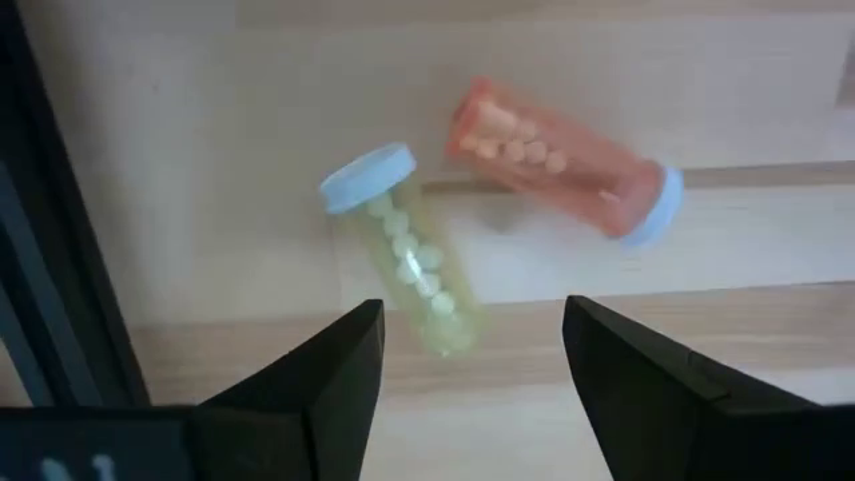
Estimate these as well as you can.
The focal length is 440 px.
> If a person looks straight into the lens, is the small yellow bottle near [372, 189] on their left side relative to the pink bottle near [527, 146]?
no
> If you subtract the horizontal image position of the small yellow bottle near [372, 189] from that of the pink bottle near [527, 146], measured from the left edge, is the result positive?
yes
